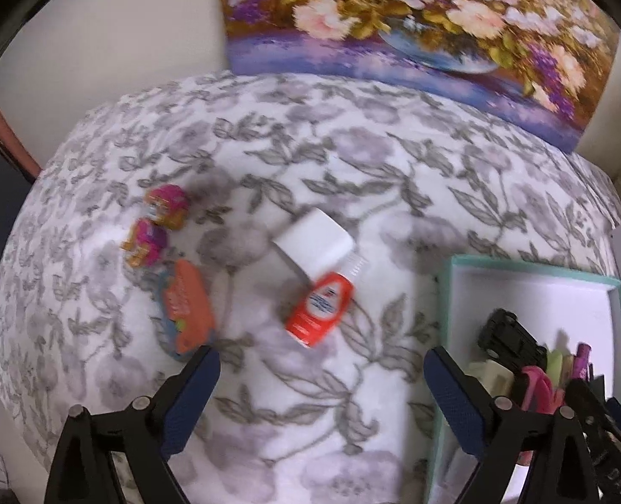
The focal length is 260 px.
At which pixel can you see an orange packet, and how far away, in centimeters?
(188,305), 16.7 centimeters

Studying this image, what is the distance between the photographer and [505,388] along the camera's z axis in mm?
120

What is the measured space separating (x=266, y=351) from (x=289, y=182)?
146mm

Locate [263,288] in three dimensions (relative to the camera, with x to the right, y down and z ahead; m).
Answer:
(-0.035, 0.027, 0.190)

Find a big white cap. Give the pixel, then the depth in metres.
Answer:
[315, 242], 0.175 metres

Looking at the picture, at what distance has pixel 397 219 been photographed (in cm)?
20.7

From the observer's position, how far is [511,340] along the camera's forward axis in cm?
13.3

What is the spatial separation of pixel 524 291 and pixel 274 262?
0.714 feet

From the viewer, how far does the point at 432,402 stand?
0.479 feet

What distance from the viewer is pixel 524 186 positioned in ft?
0.721

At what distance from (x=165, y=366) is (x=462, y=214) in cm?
28.5

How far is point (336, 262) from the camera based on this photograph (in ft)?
0.578

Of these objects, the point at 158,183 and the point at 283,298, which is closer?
the point at 283,298

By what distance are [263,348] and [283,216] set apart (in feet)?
0.350

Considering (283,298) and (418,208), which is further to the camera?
(418,208)

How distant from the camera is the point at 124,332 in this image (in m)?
0.181

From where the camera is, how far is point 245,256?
0.202 meters

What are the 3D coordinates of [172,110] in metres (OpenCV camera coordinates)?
(-0.213, -0.222, 0.318)

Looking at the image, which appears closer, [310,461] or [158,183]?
[310,461]
